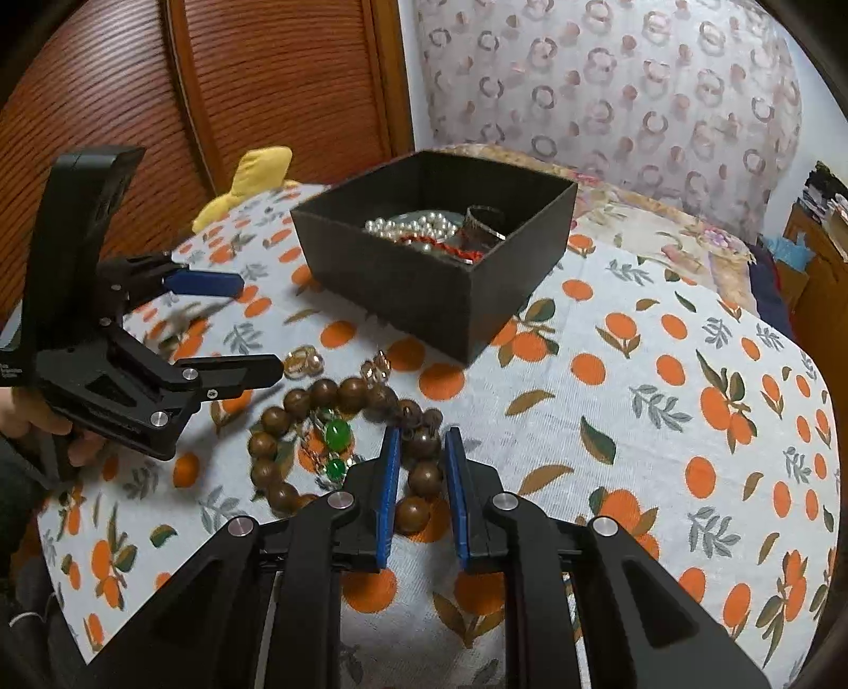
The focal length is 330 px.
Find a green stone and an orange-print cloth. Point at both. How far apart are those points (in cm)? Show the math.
Green stone: at (337, 431), depth ≈ 13.3 cm
Orange-print cloth: at (637, 398), depth ≈ 13.4 cm
Difference across the image ≈ 14.2 cm
Depth difference = 13.4 - 13.3 = 0.1 cm
Straight-line distance = √(difference across the image² + depth difference²) = √(14.2² + 0.1²) = 14.2 cm
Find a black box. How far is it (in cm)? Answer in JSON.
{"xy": [455, 305], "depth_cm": 13.0}
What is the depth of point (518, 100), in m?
1.402
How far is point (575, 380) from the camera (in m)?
0.145
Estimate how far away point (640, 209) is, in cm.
84.5
